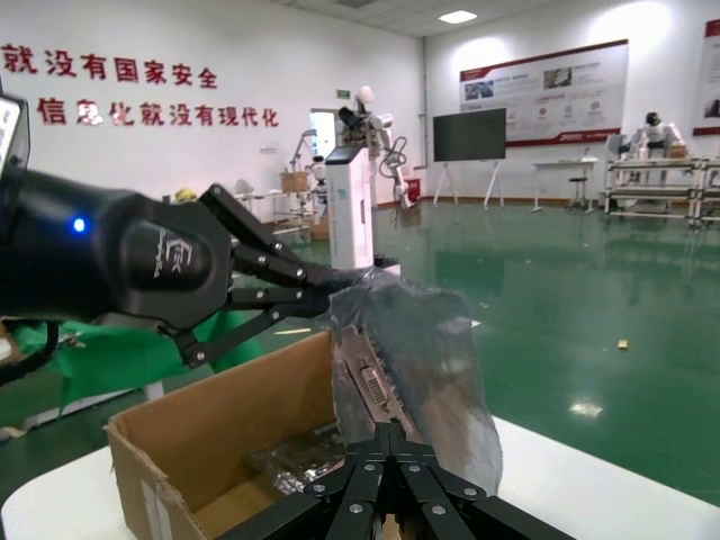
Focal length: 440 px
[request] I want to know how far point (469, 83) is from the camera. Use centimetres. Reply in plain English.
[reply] Along the camera's viewing axis, point (469, 83) is 673.0 cm out.
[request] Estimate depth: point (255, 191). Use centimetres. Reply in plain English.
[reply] The range from the camera to point (255, 191) is 599.0 cm.
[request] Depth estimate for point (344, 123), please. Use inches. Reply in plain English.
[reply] The depth of point (344, 123) is 136.1 in.
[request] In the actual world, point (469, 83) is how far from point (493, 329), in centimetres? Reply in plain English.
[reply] The distance separating point (469, 83) and point (493, 329) is roughly 517.1 cm.
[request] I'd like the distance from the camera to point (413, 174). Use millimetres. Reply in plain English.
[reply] The z-distance from the camera to point (413, 174) is 7589 mm.
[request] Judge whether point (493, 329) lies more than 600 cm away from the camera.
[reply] No.
